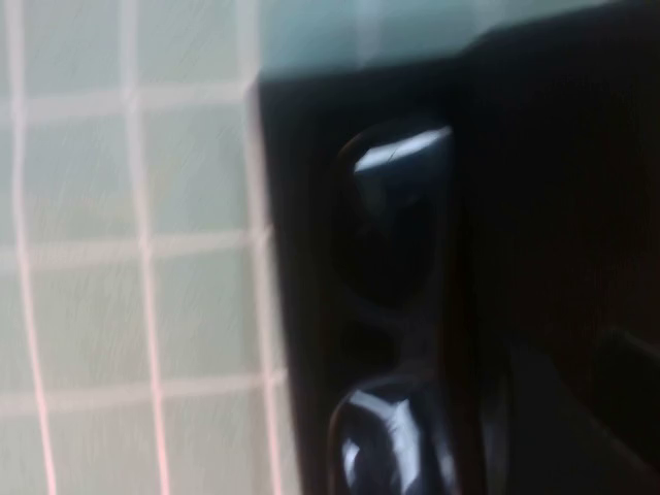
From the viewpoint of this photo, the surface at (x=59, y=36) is 23.8 centimetres away.
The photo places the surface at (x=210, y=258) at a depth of 23.8 centimetres.
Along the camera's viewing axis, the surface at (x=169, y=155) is 23.9 centimetres out.
